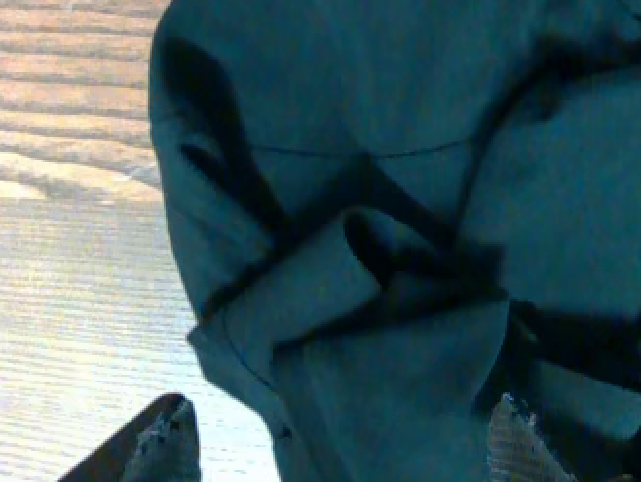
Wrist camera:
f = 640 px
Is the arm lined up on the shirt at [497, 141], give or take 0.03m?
No.
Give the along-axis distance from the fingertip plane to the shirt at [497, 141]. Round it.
0.14m.
